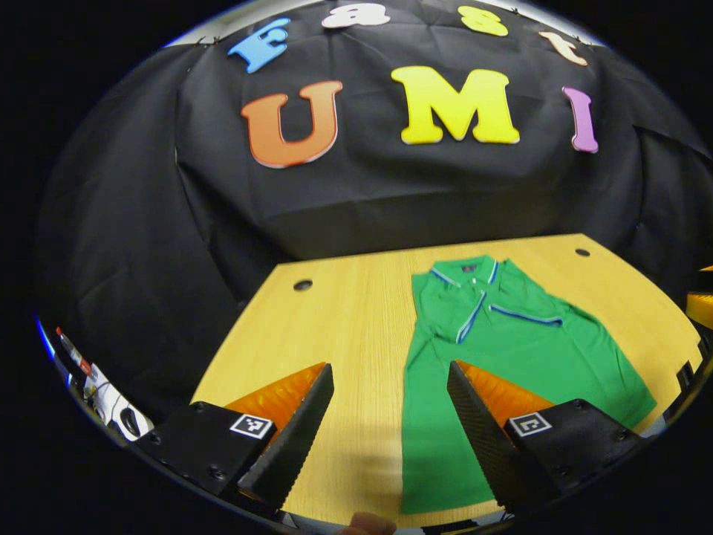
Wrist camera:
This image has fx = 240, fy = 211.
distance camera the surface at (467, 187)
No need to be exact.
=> It's 57cm away.
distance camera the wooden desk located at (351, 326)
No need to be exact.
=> It's 44cm away.
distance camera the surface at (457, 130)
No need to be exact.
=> It's 50cm away.
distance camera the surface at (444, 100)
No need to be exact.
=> It's 46cm away.
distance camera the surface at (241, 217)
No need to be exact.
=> It's 68cm away.
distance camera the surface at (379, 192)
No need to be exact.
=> It's 61cm away.
